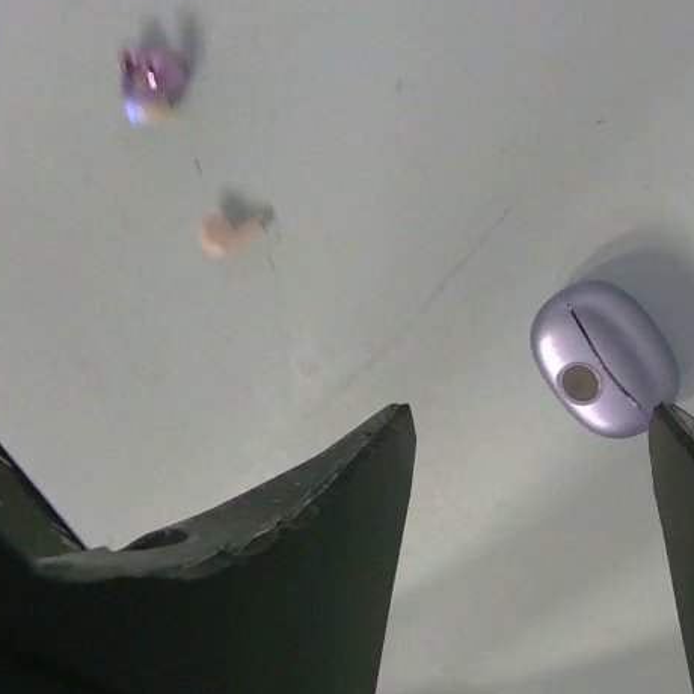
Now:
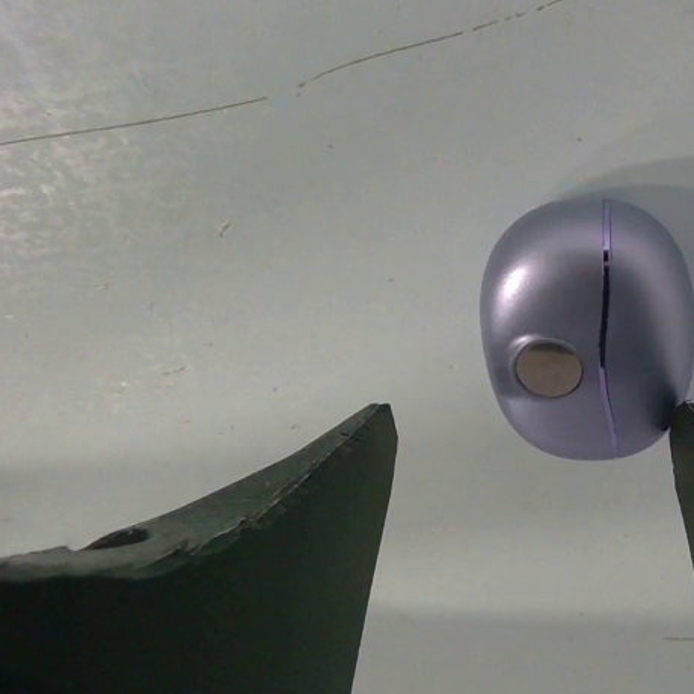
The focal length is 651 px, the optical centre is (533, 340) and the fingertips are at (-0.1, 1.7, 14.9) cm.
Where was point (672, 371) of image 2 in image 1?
[653, 374]
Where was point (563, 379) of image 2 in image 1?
[591, 385]
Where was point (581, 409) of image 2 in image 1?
[612, 401]
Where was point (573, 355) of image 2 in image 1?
[587, 368]
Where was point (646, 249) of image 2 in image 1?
[599, 295]
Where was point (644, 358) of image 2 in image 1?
[633, 366]
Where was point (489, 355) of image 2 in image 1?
[552, 389]
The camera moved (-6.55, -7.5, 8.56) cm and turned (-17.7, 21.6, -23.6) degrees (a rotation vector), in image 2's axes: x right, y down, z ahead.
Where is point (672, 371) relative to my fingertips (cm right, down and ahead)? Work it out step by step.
Same point in image 1: (653, 374)
Lens distortion: small
With the camera's turn undone = (653, 374) rotated by (17.7, -21.6, 23.6) degrees = (428, 168)
Disparity in x = 428 - 672 = -244 px
Pixels from centre = 428 - 533 = -105 px
Depth = (focal length * move right - pixels from centre * move ahead) / disparity = (651 * (-6.55) - (-105) * 8.56) / (-244) = (-4264.05 - (-898.8)) / (-244) = -3365.25 / (-244) = 13.8 cm
Right of the camera = (x - centre x) * depth / focal length = (672 - 533) * 13.8 / 651 = 2.9 cm
Down from the camera = (y - centre y) * depth / focal length = (371 - 340) * 13.8 / 651 = 0.7 cm
From the fingertips = (right, down, depth) - fingertips = (2.9, 0.7, 13.8) - (-0.1, 1.7, 14.9) = (3.0, -1.0, -1.1) cm
Would closing now pinch that exact spot? maybe
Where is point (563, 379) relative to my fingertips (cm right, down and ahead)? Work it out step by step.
Same point in image 1: (591, 385)
Lens distortion: small
With the camera's turn undone = (591, 385) rotated by (17.7, -21.6, 23.6) degrees = (363, 150)
Disparity in y = 150 - 379 = -229 px
Pixels from centre = 150 - 340 = -190 px
Depth = (focal length * move down - pixels from centre * move ahead) / disparity = (651 * (-7.5) - (-190) * 8.56) / (-229) = (-4882.5 - (-1626.4)) / (-229) = -3256.1 / (-229) = 14.2 cm
Right of the camera = (x - centre x) * depth / focal length = (563 - 533) * 14.2 / 651 = 0.7 cm
Down from the camera = (y - centre y) * depth / focal length = (379 - 340) * 14.2 / 651 = 0.9 cm
From the fingertips = (right, down, depth) - fingertips = (0.7, 0.9, 14.2) - (-0.1, 1.7, 14.9) = (0.8, -0.8, -0.7) cm
Would closing now pinch that exact spot? maybe
